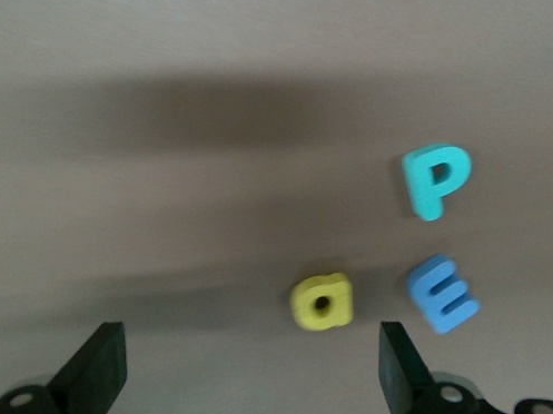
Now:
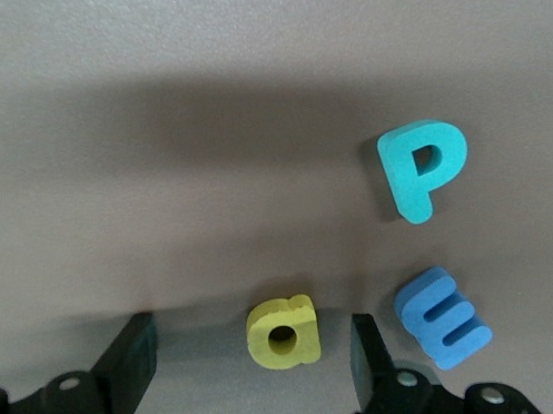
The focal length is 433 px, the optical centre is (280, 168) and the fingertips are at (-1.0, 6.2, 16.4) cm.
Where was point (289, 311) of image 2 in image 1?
[328, 285]
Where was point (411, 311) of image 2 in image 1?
[419, 287]
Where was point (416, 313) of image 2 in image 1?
[423, 289]
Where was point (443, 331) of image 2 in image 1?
[442, 303]
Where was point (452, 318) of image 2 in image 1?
[449, 293]
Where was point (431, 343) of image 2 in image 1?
[432, 312]
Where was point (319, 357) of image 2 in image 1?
[351, 320]
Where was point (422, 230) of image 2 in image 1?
[432, 225]
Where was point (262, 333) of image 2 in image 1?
[306, 302]
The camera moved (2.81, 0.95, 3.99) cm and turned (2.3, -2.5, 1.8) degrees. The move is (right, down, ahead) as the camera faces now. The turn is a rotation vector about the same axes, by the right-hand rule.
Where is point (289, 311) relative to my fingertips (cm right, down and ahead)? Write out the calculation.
In image 1: (328, 285)
Lens distortion: small
Corrected for the turn = (328, 285) rotated by (-2.3, 2.5, -1.8) degrees = (352, 303)
Disparity in x = 352 − 289 = 63 px
Pixels from centre = 352 − 280 = 72 px
Depth = (focal length × move right − pixels from centre × move ahead) / disparity = (433 × 2.81 − 72 × 3.99) / 63 = (1216.73 − 287.28) / 63 = 929.45 / 63 = 14.8 cm
Right of the camera = (x − centre x) × depth / focal length = (289 − 280) × 14.8 / 433 = 0.3 cm
Down from the camera = (y − centre y) × depth / focal length = (311 − 168) × 14.8 / 433 = 4.9 cm
From the fingertips = (right, down, depth) − fingertips = (0.3, 4.9, 14.8) − (-1.0, 6.2, 16.4) = (1.3, -1.3, -1.6) cm
If I closed now, would that point be between the fingertips? maybe
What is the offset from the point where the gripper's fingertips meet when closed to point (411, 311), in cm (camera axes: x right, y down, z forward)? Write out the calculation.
In image 1: (419, 287)
Lens distortion: small
Corrected for the turn = (419, 287) rotated by (-2.3, 2.5, -1.8) degrees = (446, 303)
Disparity in x = 446 − 411 = 35 px
Pixels from centre = 446 − 280 = 166 px
Depth = (focal length × move right − pixels from centre × move ahead) / disparity = (433 × 2.81 − 166 × 3.99) / 35 = (1216.73 − 662.34) / 35 = 554.39 / 35 = 15.8 cm
Right of the camera = (x − centre x) × depth / focal length = (411 − 280) × 15.8 / 433 = 4.8 cm
Down from the camera = (y − centre y) × depth / focal length = (311 − 168) × 15.8 / 433 = 5.2 cm
From the fingertips = (right, down, depth) − fingertips = (4.8, 5.2, 15.8) − (-1.0, 6.2, 16.4) = (5.8, -1.0, -0.6) cm
If I closed now, would that point be between the fingertips? no
